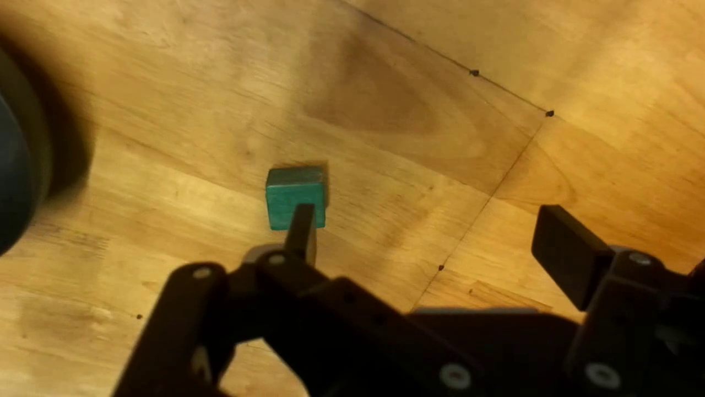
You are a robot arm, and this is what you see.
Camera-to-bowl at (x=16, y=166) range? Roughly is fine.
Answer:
0.25 m
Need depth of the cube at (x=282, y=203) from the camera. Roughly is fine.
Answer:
0.28 m
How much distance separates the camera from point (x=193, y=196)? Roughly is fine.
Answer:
0.30 m
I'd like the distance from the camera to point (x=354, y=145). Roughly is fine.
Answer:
0.29 m
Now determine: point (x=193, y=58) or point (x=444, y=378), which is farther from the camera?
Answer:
point (x=193, y=58)
